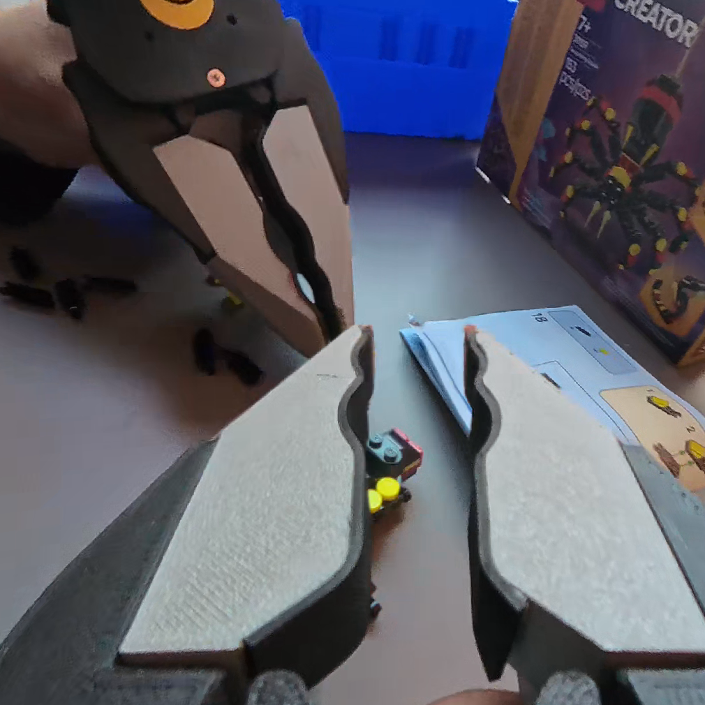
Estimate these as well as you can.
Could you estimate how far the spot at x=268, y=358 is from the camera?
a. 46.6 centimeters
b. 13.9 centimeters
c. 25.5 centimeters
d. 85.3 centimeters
c. 25.5 centimeters
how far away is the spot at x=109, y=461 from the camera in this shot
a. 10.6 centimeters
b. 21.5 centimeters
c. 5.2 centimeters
b. 21.5 centimeters
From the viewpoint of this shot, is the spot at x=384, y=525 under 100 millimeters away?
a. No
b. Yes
a. No
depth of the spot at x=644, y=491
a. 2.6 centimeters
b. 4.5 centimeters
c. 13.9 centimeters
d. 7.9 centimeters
d. 7.9 centimeters
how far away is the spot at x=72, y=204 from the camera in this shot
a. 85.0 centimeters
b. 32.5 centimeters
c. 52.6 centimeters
b. 32.5 centimeters
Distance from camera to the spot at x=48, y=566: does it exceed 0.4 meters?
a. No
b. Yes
a. No
